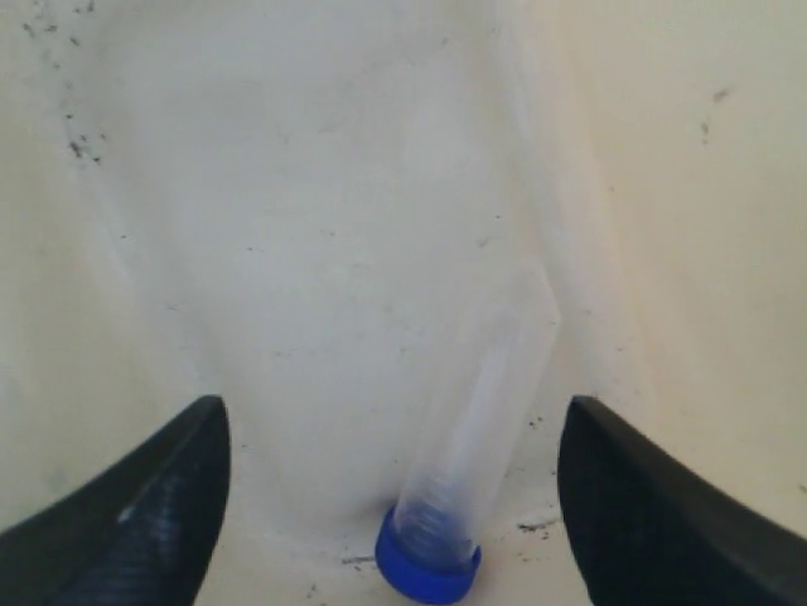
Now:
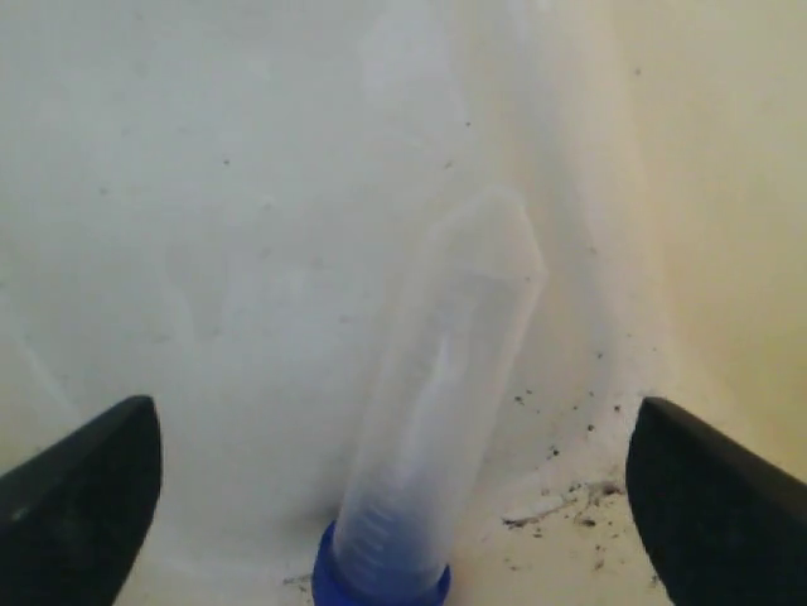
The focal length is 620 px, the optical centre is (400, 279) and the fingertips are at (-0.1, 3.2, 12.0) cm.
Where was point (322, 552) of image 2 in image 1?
[384, 531]
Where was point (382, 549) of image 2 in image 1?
[435, 521]
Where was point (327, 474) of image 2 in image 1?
[385, 473]
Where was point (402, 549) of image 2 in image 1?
[450, 522]
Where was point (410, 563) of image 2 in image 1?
[456, 533]
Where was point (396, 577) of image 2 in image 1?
[444, 546]
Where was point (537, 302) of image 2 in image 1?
[553, 343]
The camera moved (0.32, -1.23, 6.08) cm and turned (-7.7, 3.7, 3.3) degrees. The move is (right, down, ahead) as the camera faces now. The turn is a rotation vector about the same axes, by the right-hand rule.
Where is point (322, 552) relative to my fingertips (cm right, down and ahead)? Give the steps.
Same point in image 1: (384, 531)
Lens distortion: small
With the camera's turn undone = (384, 531) rotated by (7.7, -3.7, -3.3) degrees = (357, 441)
Shift in y = 441 - 552 = -111 px
Pixels from centre = 441 - 279 = 162 px
Depth = (focal length × move down - pixels from centre × move ahead) / shift = (620 × (-1.23) - 162 × 6.08) / (-111) = (-762.6 - 984.96) / (-111) = -1747.56 / (-111) = 15.7 cm
Right of the camera = (x - centre x) × depth / focal length = (322 - 400) × 15.7 / 620 = -2.0 cm
Down from the camera = (y - centre y) × depth / focal length = (552 - 279) × 15.7 / 620 = 6.9 cm
From the fingertips = (right, down, depth) - fingertips = (-2.0, 6.9, 15.7) - (-0.1, 3.2, 12.0) = (-1.9, 3.7, 3.7) cm
Between the fingers? no
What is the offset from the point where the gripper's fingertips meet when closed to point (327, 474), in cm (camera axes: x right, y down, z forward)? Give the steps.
Same point in image 1: (385, 473)
Lens distortion: small
With the camera's turn undone = (385, 473) rotated by (7.7, -3.7, -3.3) degrees = (354, 387)
Shift in y = 387 - 474 = -87 px
Pixels from centre = 387 - 279 = 108 px
Depth = (focal length × move down - pixels from centre × move ahead) / shift = (620 × (-1.23) - 108 × 6.08) / (-87) = (-762.6 - 656.64) / (-87) = -1419.24 / (-87) = 16.3 cm
Right of the camera = (x - centre x) × depth / focal length = (327 - 400) × 16.3 / 620 = -1.9 cm
Down from the camera = (y - centre y) × depth / focal length = (474 - 279) × 16.3 / 620 = 5.1 cm
From the fingertips = (right, down, depth) - fingertips = (-1.9, 5.1, 16.3) - (-0.1, 3.2, 12.0) = (-1.8, 1.9, 4.3) cm
Between the fingers? no
